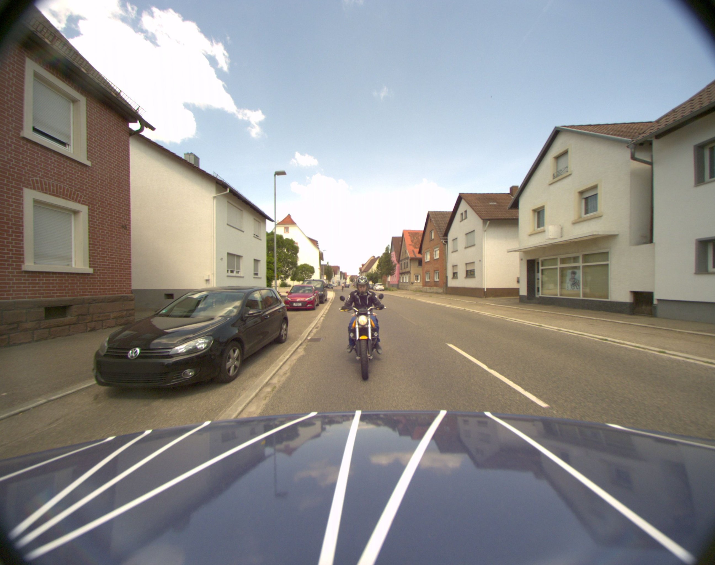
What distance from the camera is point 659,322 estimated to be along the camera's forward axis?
838 centimetres

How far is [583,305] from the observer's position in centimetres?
1110

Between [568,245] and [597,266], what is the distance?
1415 mm

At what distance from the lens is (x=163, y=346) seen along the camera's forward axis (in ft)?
11.4

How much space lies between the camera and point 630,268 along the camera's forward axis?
9.27 meters

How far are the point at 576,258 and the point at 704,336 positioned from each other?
5578 mm

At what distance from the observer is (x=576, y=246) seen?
37.6ft

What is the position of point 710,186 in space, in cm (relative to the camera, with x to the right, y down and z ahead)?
(1016, -285, 726)

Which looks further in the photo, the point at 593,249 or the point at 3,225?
the point at 593,249

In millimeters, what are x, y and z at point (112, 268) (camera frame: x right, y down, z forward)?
(-7559, -505, 7702)

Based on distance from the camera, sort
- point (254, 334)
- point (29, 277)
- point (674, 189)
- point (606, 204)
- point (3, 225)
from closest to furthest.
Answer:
point (254, 334), point (3, 225), point (29, 277), point (674, 189), point (606, 204)

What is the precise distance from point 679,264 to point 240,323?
41.4 feet

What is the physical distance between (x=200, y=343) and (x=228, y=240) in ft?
42.2

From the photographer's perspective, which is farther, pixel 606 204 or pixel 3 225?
pixel 606 204

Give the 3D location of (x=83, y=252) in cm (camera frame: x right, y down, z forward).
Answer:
(-750, -90, 683)

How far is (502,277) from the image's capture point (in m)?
20.0

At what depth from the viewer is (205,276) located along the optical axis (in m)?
13.3

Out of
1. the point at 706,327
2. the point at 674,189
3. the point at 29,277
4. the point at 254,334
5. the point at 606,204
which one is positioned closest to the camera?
the point at 254,334

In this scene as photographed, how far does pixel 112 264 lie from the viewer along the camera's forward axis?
25.2ft

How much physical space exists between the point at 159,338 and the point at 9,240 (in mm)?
5218

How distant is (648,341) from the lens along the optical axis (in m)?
6.37

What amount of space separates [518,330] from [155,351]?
961cm

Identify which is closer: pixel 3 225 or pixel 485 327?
pixel 3 225
